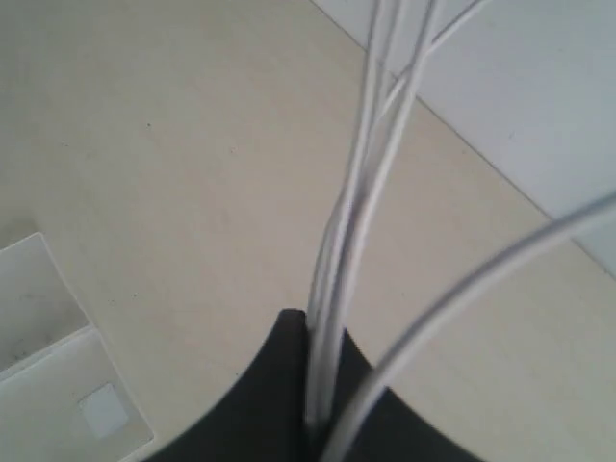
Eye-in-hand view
Estimate the camera's range to point (125, 193). Give it in cm.
Around 43.0 centimeters

What's the depth to point (96, 38)? Give it in cm.
Around 52.0 centimeters

Does point (247, 192) or point (272, 42) sit farther from the camera?
Point (272, 42)

